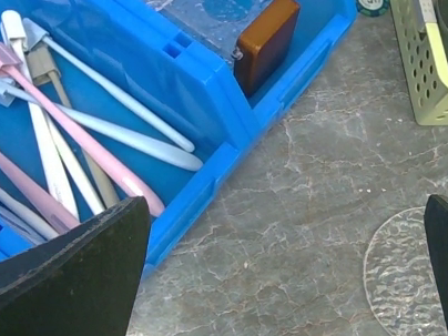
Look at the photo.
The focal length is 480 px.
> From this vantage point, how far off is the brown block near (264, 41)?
Approximately 13.8in
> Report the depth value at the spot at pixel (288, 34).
Approximately 15.0in
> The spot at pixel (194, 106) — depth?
Approximately 13.4in
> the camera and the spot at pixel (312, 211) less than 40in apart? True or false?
True
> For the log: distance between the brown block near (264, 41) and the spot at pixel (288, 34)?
Approximately 1.6in
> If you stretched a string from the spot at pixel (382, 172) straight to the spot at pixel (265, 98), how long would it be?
Approximately 5.0in
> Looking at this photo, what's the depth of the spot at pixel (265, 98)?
Approximately 14.3in
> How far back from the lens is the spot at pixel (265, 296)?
Approximately 14.5in
